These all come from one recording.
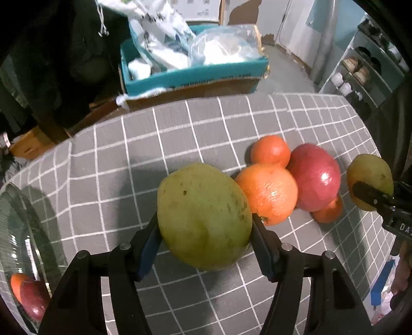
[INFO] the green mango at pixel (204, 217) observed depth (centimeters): 8.0
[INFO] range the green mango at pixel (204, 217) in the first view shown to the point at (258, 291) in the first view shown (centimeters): 13.5
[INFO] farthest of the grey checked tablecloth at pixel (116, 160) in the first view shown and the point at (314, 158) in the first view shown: grey checked tablecloth at pixel (116, 160) in the first view shown
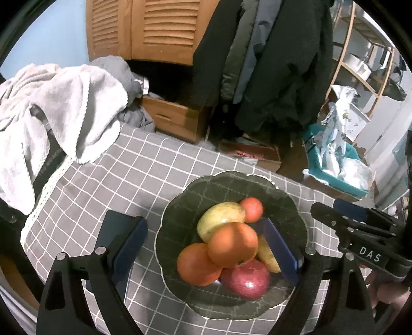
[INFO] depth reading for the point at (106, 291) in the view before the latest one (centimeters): 10.2
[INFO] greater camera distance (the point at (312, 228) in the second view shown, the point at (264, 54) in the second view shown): point at (264, 54) in the second view shown
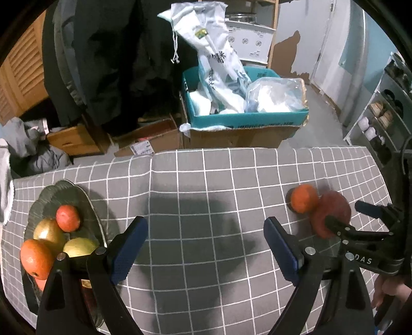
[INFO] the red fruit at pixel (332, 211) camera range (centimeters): 16.3
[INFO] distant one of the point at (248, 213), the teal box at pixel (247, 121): teal box at pixel (247, 121)
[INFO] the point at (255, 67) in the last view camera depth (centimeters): 51.4
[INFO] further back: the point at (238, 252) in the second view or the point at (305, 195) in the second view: point at (305, 195) in the second view
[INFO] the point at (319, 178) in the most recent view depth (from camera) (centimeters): 24.5
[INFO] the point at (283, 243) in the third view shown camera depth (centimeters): 7.6
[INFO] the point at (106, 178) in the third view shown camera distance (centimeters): 22.2
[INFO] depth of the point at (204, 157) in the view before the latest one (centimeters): 32.5
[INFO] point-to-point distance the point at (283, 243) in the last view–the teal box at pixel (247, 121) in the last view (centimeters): 34.2
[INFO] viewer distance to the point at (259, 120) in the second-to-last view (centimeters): 46.5
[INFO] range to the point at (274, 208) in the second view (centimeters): 27.3
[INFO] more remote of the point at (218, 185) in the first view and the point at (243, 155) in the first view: point at (243, 155) in the first view
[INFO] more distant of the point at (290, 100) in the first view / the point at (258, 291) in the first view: point at (290, 100) in the first view
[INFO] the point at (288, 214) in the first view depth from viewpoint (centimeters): 12.6
